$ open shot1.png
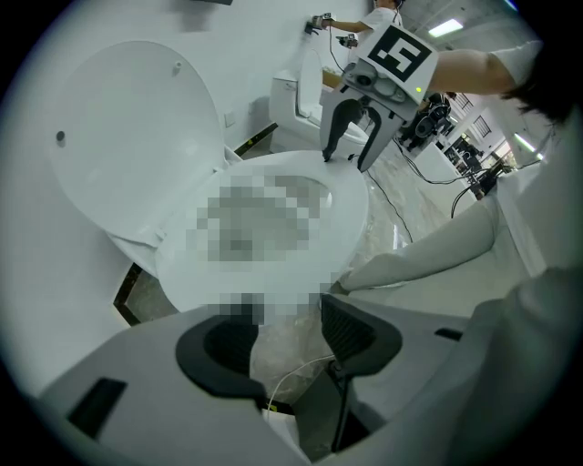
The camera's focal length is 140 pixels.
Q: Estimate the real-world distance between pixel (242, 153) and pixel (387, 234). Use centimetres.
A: 143.2 cm
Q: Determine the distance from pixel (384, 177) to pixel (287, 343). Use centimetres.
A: 197.5 cm
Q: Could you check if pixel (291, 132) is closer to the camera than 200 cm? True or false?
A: true
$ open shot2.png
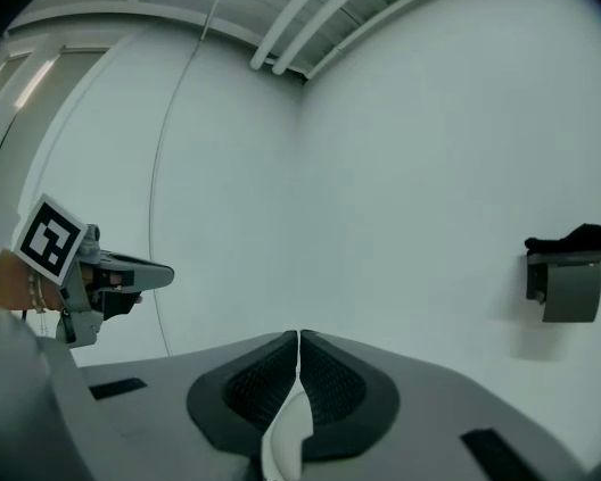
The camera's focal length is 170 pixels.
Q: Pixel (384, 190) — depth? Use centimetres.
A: 60.8 cm
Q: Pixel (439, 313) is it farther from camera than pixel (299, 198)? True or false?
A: false
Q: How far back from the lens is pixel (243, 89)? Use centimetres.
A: 101.3 cm
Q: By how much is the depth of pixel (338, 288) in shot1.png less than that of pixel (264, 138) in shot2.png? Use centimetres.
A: 32.9 cm
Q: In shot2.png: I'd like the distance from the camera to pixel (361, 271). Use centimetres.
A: 63.9 cm
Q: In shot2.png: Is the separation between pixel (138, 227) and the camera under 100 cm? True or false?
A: true
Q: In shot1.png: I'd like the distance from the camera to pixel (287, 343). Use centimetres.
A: 60.1 cm
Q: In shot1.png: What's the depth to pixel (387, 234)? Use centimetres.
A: 108.3 cm
